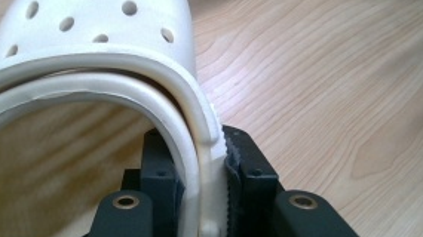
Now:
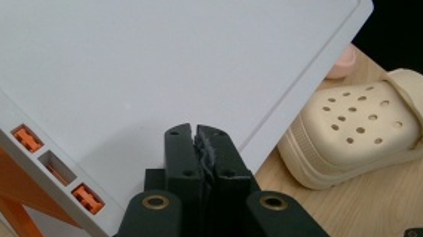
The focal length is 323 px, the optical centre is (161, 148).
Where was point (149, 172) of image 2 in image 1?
on the gripper
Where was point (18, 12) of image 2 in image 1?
out of view
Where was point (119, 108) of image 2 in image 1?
out of view
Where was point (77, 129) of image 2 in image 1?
out of view
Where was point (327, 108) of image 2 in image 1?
out of view
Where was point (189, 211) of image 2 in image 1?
on the gripper
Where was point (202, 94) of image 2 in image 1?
out of view
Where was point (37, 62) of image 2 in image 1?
out of view
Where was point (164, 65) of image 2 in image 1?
out of view
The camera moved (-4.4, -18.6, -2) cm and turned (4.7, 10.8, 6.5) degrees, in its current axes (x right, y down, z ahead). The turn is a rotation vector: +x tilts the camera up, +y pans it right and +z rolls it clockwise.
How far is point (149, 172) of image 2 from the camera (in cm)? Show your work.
In image 1: it moves with the camera, so can't triangulate
Depth ≈ 9.2 cm
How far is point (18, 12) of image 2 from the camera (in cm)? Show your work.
In image 1: out of view, so can't triangulate
Depth ≈ 12.3 cm
